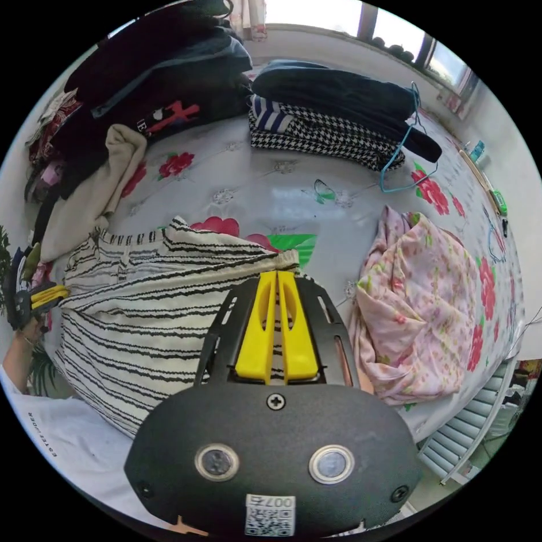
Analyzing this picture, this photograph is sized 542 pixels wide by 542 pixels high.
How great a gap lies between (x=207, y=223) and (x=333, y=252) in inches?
7.79

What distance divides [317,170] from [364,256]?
0.589ft

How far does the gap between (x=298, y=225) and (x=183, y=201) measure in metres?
0.208

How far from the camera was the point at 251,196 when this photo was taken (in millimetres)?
247

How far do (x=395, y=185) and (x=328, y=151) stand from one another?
168mm

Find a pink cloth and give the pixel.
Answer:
[421, 306]

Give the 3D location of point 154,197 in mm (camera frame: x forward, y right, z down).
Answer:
(257, -235, -150)

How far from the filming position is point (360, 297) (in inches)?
6.90

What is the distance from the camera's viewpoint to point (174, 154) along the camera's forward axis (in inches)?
11.26

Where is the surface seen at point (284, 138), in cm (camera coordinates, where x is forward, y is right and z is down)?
(24.5, 2.6, -25.0)

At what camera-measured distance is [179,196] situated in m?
0.254

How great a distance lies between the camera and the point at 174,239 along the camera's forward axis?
0.219 m

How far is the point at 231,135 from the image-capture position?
293 millimetres

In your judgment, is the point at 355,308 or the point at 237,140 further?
the point at 237,140

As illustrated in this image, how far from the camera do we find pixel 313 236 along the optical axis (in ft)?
0.752

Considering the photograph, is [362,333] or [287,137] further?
[287,137]

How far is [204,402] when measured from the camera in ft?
0.133
